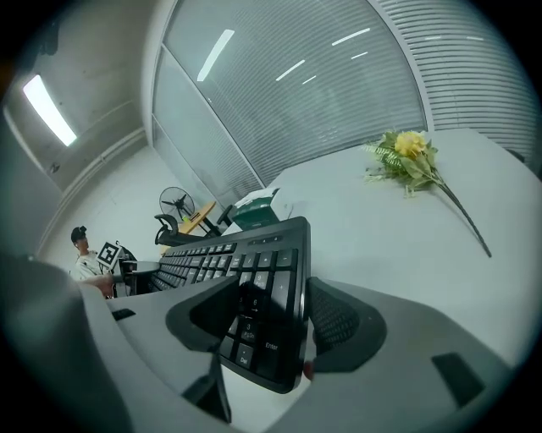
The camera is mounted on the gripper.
What is the distance between the camera and the spot at column 246, row 309? 9.7 cm.
How far does the spot at column 378, row 132 lie from the point of view of this shot? 46.0 cm.
Straight-line distance, the spot at column 378, row 132 to the spot at column 246, row 309? 82.8 cm.
